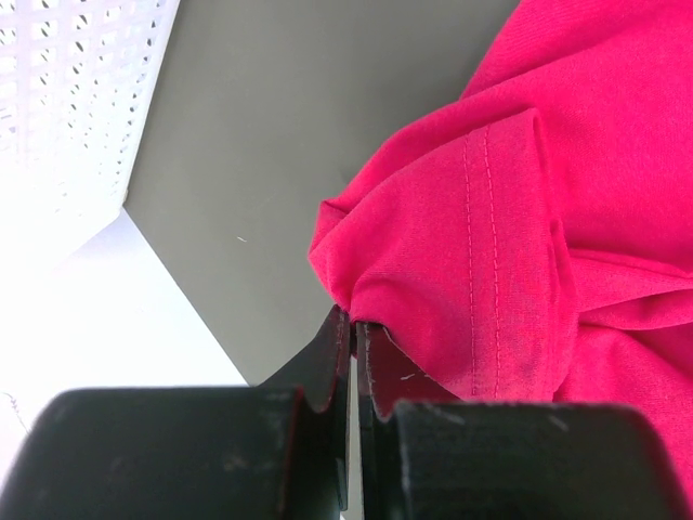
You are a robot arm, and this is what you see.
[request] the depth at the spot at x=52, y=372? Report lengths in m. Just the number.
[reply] 0.311
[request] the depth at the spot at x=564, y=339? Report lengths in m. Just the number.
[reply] 0.132
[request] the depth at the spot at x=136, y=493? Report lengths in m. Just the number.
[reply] 0.030
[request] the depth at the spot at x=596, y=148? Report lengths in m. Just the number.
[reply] 0.121
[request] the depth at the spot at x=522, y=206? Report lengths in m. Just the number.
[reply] 0.125
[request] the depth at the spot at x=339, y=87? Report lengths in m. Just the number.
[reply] 0.169
